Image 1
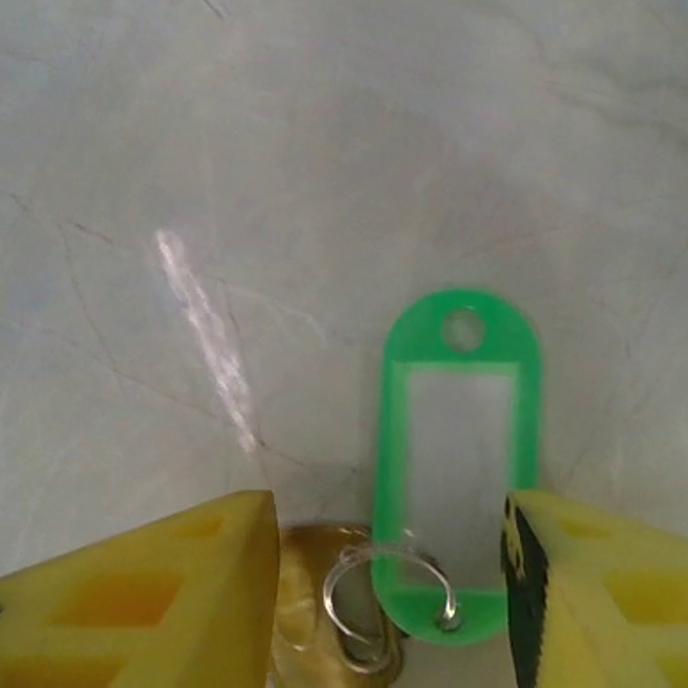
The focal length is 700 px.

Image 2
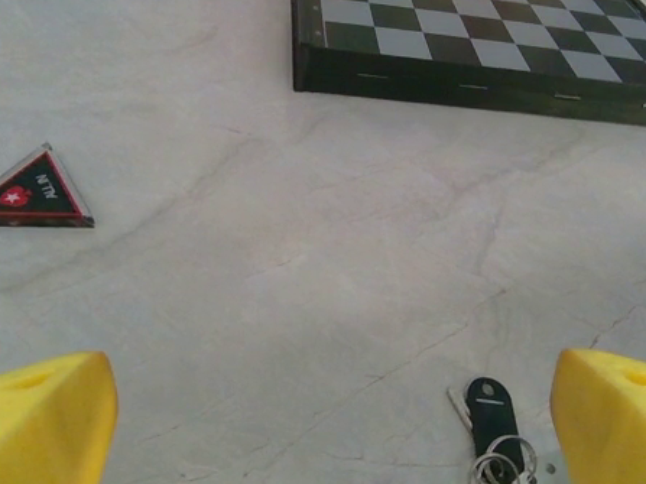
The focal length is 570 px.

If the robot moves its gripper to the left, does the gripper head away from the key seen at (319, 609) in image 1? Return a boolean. False
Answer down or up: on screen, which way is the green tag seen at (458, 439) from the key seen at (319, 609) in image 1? Up
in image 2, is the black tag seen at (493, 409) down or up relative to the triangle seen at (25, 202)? Down
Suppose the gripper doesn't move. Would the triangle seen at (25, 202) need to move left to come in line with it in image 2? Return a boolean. False
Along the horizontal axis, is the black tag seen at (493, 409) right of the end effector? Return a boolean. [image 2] True
